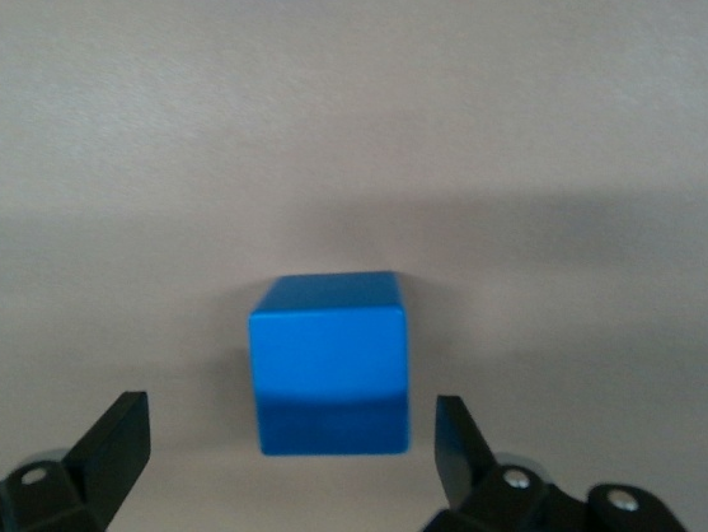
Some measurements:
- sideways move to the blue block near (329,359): right: 11 millimeters
